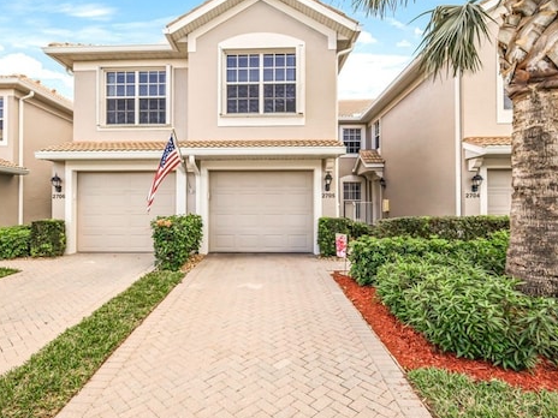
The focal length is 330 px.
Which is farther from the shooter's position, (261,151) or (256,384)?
(261,151)

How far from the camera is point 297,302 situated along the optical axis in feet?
19.7

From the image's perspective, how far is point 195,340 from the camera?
430 cm

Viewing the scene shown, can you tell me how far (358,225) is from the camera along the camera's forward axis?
10087mm

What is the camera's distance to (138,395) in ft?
9.97

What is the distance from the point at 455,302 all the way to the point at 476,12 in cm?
516

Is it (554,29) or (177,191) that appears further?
(177,191)

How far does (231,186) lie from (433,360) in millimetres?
7806

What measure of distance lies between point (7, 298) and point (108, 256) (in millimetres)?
4237

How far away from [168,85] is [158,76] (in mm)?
559

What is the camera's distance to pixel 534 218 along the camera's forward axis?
4693mm

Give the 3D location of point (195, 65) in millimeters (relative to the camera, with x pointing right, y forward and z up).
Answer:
(-2654, 10152, 4513)

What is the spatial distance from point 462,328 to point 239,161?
7.69 m

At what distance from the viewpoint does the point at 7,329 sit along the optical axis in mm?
4413

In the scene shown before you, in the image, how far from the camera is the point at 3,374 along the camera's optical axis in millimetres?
3277

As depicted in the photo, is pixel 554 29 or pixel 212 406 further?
pixel 554 29

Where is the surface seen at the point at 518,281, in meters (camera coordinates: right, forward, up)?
(3.06, 4.67, -0.93)

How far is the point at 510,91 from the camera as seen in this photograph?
16.1 ft

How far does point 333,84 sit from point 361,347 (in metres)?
8.24

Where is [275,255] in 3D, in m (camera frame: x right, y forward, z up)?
(-0.15, 10.40, -1.42)

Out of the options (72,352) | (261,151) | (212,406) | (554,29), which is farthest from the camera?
(261,151)

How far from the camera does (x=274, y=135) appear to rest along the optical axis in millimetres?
10337

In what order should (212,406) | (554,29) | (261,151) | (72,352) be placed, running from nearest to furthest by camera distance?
(212,406)
(72,352)
(554,29)
(261,151)
